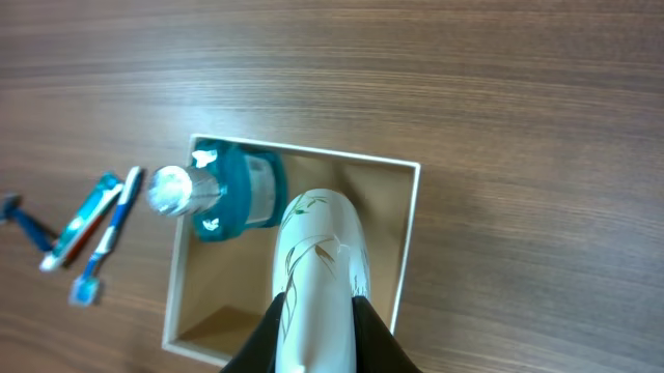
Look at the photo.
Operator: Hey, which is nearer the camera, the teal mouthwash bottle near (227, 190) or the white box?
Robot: teal mouthwash bottle
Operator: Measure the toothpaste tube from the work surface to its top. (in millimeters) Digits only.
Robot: 18
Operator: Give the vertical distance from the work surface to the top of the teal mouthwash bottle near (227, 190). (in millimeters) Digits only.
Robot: 175
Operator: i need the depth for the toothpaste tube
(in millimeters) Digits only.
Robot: 404
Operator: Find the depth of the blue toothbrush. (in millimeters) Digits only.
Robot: 416
